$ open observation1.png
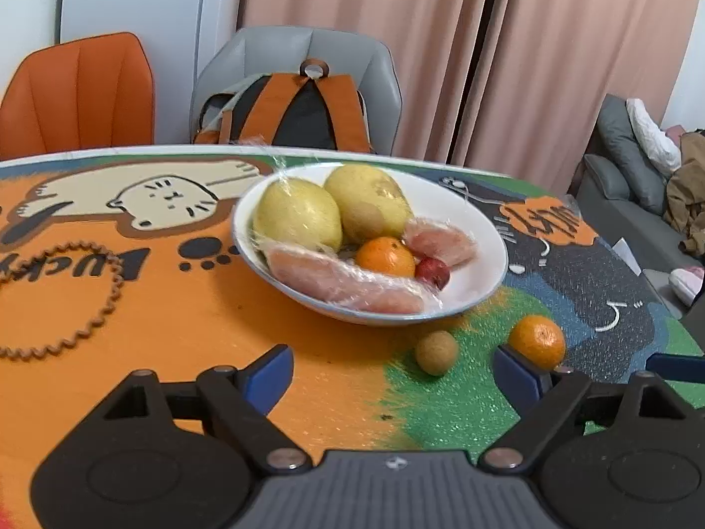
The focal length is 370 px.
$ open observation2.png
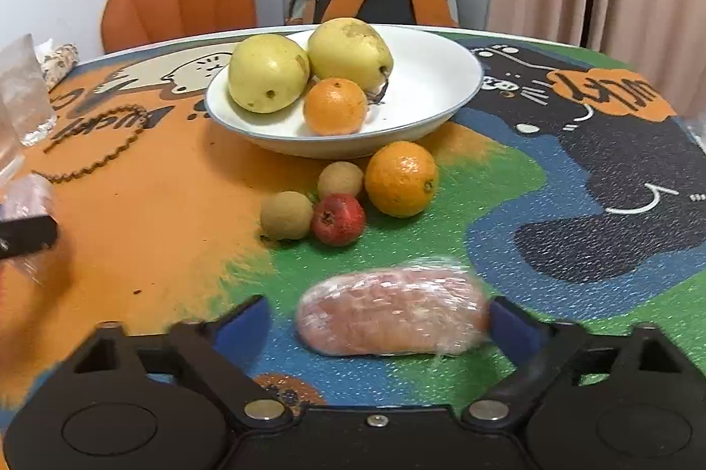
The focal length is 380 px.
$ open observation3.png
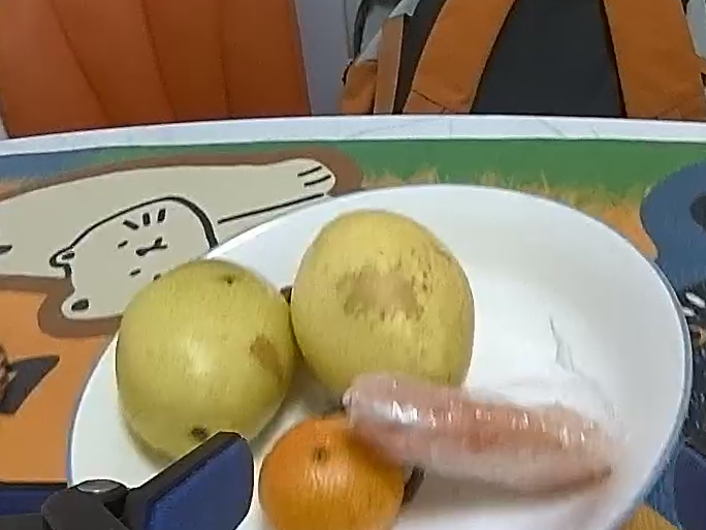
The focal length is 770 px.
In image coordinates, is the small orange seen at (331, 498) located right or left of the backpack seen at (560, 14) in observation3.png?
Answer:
Left
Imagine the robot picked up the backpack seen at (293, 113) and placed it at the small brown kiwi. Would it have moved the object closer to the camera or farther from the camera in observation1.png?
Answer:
Closer
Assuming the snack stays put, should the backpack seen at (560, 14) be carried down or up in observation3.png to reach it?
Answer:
Down
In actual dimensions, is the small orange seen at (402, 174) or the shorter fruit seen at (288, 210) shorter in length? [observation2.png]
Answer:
The shorter fruit
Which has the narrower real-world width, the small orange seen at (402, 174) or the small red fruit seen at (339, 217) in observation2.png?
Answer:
The small red fruit
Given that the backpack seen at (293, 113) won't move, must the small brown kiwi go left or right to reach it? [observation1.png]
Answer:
Left
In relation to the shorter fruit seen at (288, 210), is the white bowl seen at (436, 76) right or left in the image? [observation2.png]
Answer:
Right
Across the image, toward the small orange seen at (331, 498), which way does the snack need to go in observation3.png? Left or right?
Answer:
Left
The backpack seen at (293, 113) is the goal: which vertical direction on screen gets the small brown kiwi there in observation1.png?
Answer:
Up
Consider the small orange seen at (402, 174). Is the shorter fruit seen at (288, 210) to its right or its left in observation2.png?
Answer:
Left
